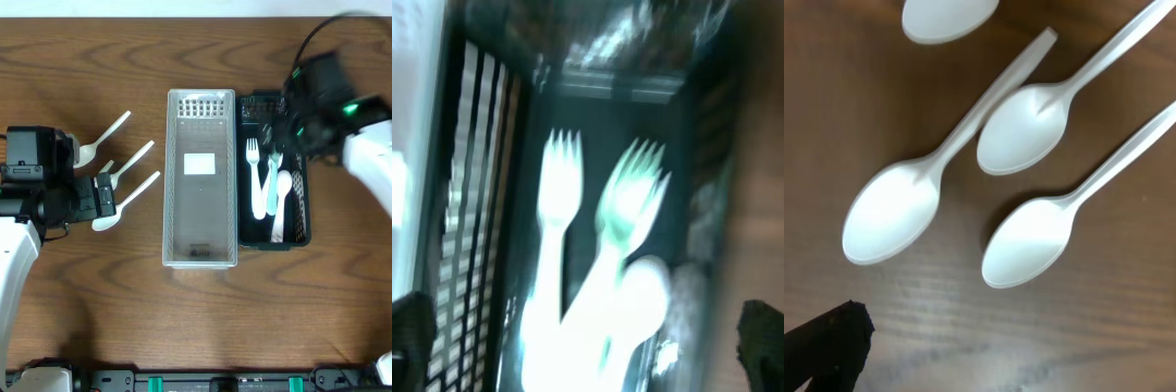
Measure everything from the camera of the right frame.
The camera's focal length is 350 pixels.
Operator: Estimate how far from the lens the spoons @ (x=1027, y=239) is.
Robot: 20.1cm.
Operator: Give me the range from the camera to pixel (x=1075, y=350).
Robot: 21.8cm.
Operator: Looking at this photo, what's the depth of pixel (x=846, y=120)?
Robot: 20.3cm from the camera.
